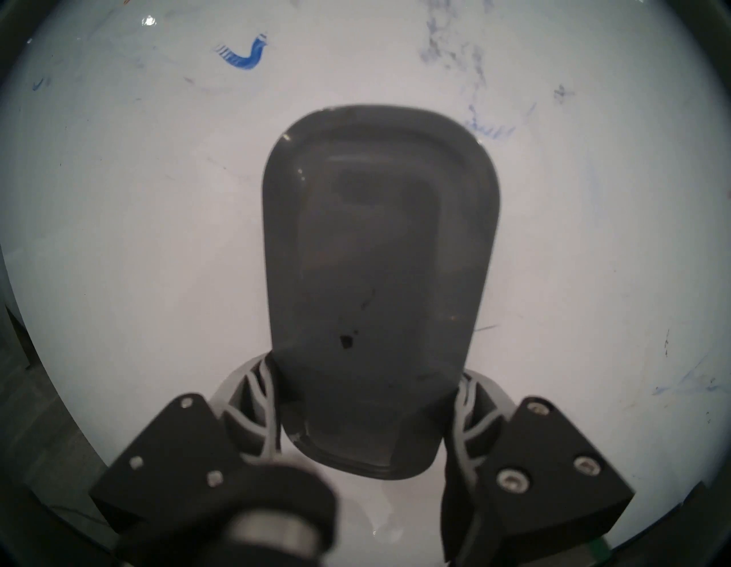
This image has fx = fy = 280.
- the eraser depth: 3 inches
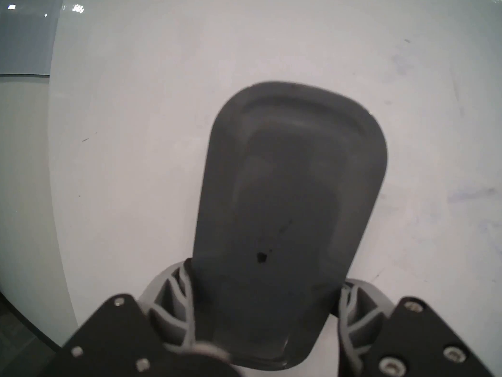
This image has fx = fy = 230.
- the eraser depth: 3 inches
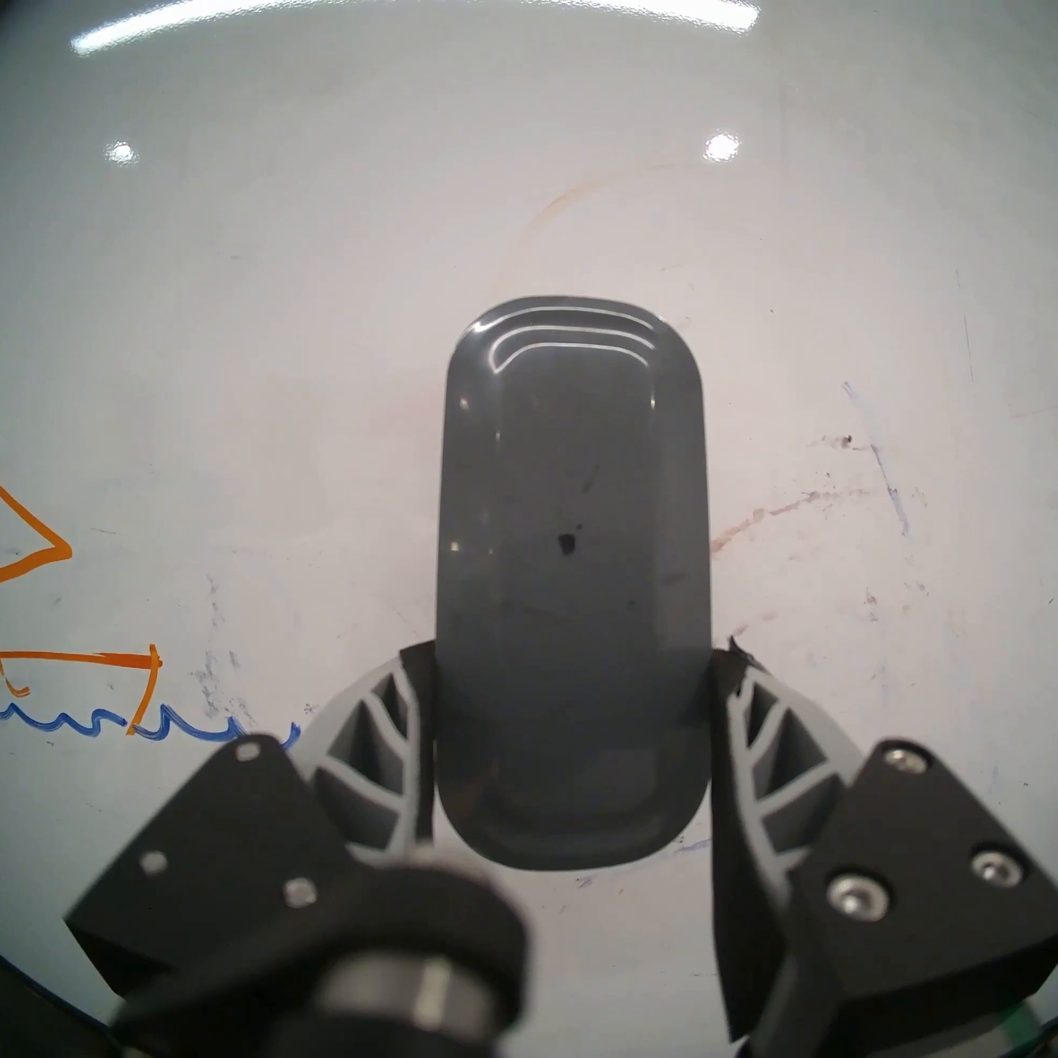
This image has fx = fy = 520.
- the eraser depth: 4 inches
